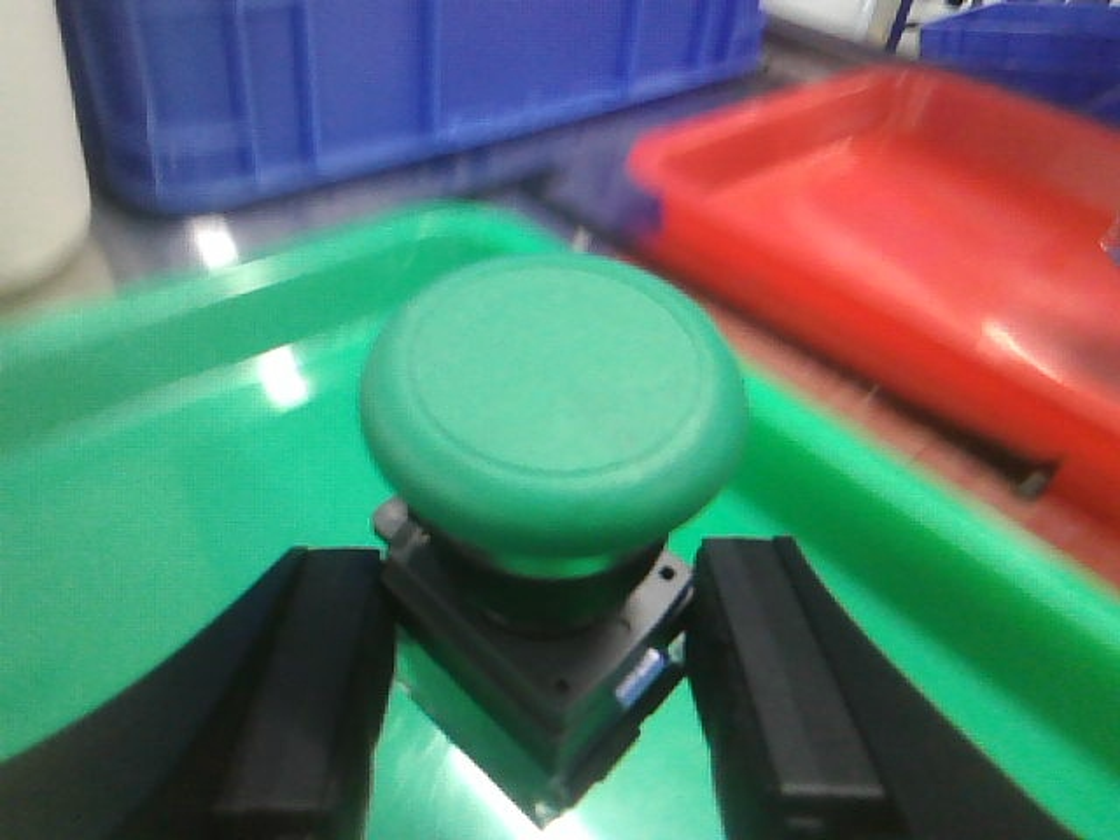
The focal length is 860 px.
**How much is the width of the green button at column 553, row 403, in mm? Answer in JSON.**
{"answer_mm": 37}

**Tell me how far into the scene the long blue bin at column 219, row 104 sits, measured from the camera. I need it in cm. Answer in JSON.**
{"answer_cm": 35.1}

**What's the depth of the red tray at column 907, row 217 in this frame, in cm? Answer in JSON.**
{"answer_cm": 43.0}

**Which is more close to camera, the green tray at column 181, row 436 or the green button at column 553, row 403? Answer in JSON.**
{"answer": "green button"}

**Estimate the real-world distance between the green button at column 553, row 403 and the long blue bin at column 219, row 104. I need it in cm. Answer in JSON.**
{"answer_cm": 31.8}

